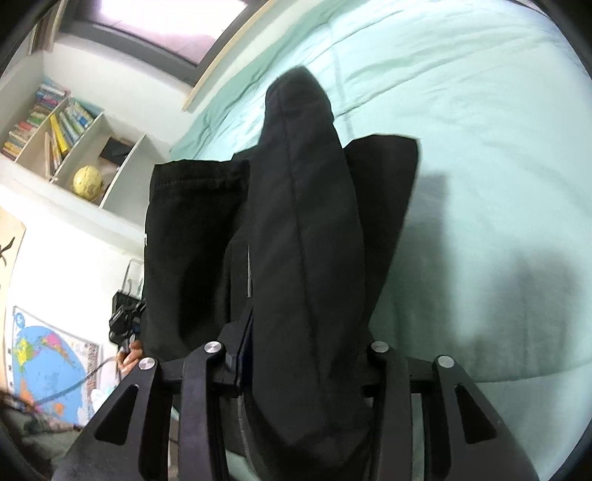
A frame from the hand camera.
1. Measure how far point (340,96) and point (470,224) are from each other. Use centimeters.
Just about 31.5 centimeters.
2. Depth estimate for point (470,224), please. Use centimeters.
Around 14.2 centimeters.
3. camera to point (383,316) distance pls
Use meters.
Depth: 0.175 meters.
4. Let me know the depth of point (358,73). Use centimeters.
31.5 centimeters from the camera.
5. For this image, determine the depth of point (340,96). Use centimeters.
Roughly 33.0 centimeters.
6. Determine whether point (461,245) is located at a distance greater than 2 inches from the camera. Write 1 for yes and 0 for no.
1
